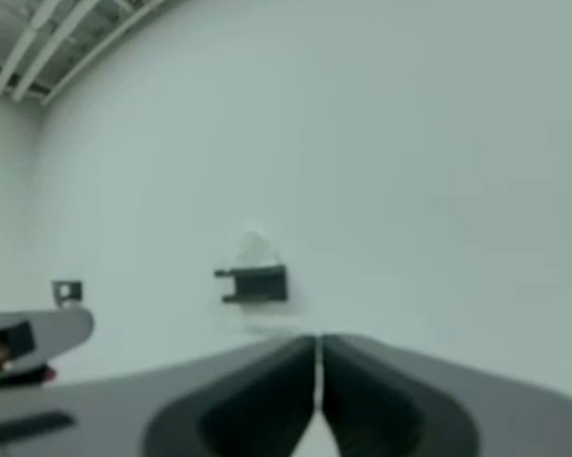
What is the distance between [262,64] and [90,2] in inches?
50.91

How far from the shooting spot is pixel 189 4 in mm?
1154

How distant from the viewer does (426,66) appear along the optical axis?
0.606m

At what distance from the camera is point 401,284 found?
59.8cm

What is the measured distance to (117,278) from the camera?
1.086m

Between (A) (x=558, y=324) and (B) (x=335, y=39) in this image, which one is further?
(B) (x=335, y=39)

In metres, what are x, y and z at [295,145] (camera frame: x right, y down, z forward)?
(0.024, -0.238, 0.761)

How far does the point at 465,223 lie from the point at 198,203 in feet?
2.588

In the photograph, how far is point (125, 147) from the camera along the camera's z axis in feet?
3.857

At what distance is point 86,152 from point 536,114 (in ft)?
6.500

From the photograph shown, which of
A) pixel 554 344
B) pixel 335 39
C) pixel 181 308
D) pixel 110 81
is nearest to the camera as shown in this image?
pixel 554 344

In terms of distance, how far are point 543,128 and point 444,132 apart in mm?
251

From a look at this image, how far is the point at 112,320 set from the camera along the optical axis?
1.086 meters

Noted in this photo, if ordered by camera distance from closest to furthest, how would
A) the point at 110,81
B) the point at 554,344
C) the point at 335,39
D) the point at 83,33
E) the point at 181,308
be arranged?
the point at 554,344, the point at 335,39, the point at 181,308, the point at 110,81, the point at 83,33

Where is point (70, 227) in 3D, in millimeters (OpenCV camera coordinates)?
(-1215, 17, 1368)

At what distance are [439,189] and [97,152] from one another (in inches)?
62.40

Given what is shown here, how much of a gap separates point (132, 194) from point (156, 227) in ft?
0.764

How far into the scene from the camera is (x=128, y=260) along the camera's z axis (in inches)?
41.63

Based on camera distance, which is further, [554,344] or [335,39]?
[335,39]

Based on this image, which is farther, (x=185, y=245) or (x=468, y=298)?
(x=185, y=245)

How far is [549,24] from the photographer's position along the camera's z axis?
439mm

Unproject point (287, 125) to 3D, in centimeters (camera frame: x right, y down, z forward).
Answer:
(0.2, -30.6, 78.0)

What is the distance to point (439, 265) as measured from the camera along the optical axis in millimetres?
562
